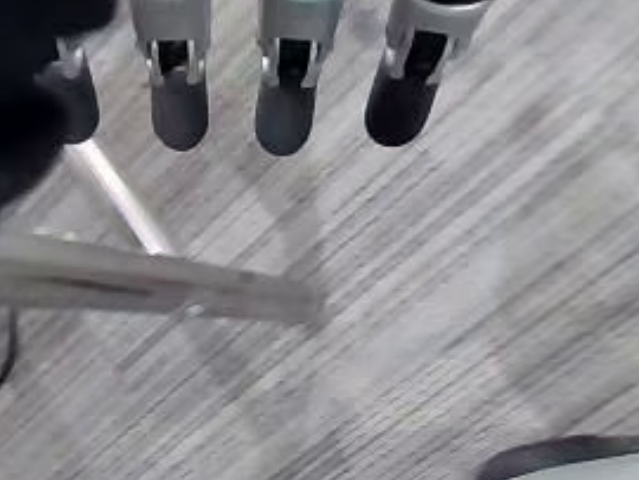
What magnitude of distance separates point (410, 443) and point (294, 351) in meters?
0.12

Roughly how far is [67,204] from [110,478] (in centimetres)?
28.5

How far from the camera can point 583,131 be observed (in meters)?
0.60

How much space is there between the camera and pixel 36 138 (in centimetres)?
5.8

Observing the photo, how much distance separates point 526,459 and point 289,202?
0.28 meters

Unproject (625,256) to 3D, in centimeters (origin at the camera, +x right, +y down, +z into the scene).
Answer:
(22.0, 1.4, 58.3)

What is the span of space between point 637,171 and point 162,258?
1.217ft

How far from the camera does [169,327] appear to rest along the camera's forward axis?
2.217 ft

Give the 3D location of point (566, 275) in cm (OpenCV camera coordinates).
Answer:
(18.3, 2.8, 59.3)

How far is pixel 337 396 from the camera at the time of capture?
622 millimetres

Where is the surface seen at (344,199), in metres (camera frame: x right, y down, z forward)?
(0.019, -0.034, 0.643)

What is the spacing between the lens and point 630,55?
59.7 cm

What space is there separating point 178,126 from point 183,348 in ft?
1.69

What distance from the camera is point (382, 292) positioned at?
62.4cm

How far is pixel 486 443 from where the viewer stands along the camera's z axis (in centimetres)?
58.8

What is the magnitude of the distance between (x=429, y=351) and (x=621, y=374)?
13.4 cm

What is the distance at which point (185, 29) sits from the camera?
0.14m

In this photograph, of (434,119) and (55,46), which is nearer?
(55,46)

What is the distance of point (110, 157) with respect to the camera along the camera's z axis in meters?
0.71
